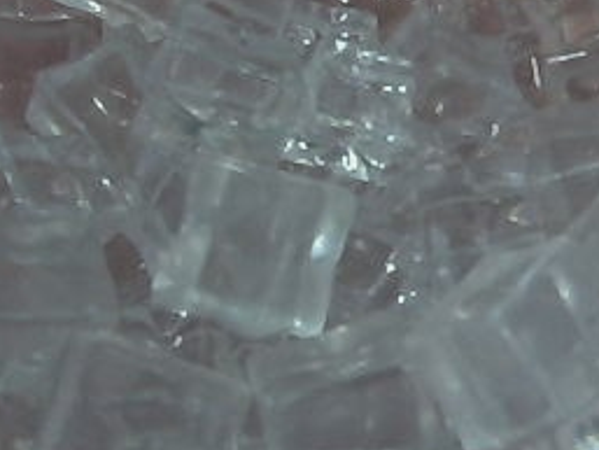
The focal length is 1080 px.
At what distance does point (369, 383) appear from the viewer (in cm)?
16.3

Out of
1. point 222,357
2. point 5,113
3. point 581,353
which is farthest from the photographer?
point 5,113

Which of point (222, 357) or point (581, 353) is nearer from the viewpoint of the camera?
point (581, 353)

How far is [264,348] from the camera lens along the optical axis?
0.179 metres

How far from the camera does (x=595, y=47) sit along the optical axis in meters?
0.202

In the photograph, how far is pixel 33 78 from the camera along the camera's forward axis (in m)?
0.204

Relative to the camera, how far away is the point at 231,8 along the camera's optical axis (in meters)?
0.207

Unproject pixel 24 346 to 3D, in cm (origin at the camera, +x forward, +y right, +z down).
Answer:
(16.9, -4.0, 1.8)

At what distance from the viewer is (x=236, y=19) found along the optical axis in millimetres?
206

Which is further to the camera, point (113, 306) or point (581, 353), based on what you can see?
point (113, 306)

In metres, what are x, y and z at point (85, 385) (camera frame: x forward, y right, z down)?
(0.160, -0.030, 0.023)

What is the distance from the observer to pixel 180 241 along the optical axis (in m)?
0.185

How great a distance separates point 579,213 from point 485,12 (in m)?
0.052

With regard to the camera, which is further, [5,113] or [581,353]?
[5,113]

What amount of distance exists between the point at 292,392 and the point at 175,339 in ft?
0.072

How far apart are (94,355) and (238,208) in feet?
0.127

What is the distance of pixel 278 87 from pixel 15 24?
49 mm

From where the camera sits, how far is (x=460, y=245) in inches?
7.30

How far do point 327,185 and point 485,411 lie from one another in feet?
0.191

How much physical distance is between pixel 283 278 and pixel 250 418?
27 millimetres

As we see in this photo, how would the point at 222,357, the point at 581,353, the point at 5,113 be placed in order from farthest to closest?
the point at 5,113, the point at 222,357, the point at 581,353

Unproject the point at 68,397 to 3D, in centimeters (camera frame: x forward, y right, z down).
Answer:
(16.0, -3.2, 2.4)

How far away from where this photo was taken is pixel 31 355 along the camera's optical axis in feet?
0.550
